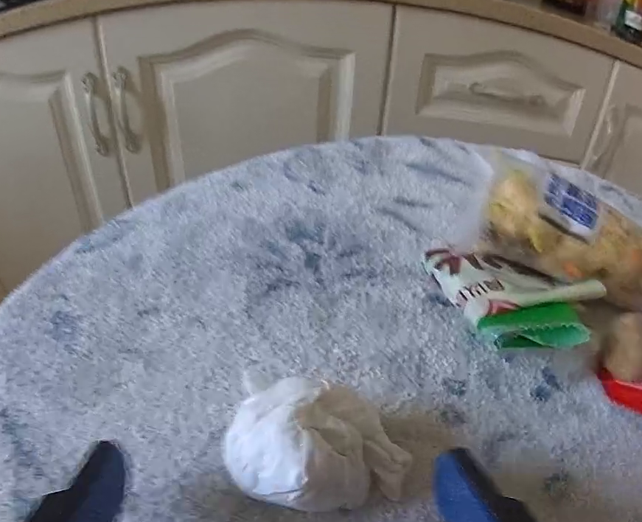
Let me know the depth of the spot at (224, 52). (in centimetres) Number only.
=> 57.3
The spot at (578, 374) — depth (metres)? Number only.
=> 0.164
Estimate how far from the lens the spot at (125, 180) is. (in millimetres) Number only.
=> 676
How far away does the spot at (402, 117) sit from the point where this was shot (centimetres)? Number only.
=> 67.2
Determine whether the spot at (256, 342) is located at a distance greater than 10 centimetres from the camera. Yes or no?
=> Yes
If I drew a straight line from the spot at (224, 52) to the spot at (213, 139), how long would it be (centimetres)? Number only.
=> 13.7
